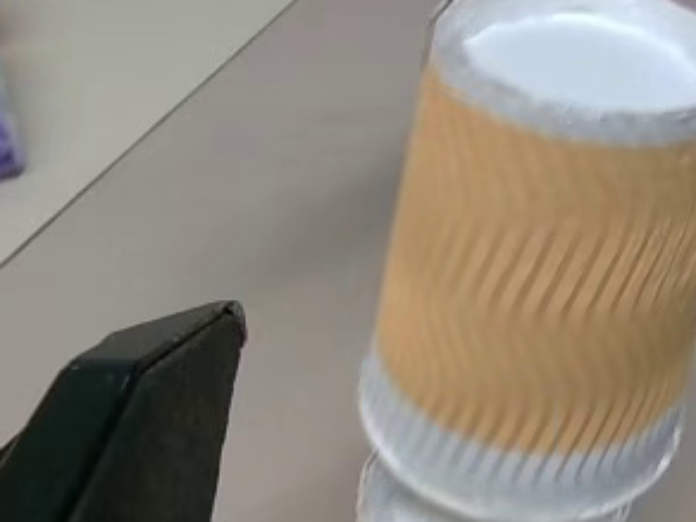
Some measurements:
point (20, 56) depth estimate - 0.510 m.
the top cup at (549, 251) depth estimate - 0.138 m.
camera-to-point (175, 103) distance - 0.469 m.
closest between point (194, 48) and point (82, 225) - Point (82, 225).
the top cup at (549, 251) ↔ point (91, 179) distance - 0.316 m.
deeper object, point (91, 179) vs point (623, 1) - Point (91, 179).
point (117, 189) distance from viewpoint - 0.416 m.
